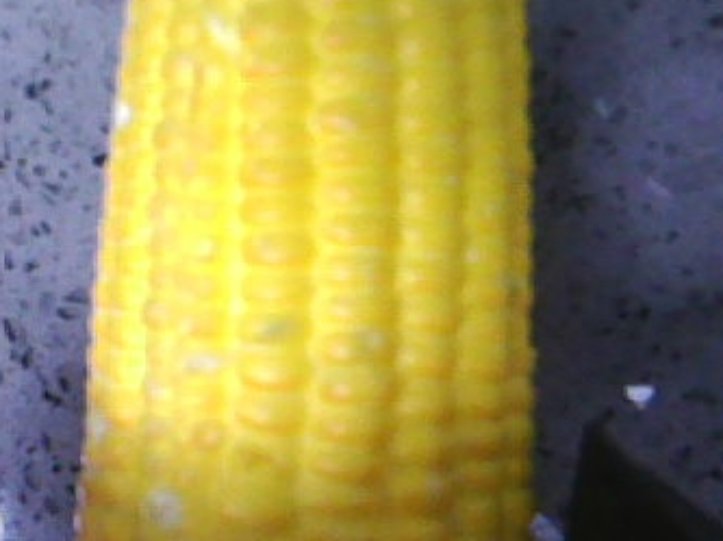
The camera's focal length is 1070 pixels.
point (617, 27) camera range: 6.0 inches
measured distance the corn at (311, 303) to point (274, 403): 0.4 inches
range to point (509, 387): 4.2 inches
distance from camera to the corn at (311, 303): 3.9 inches
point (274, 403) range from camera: 3.9 inches
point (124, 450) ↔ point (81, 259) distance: 2.1 inches
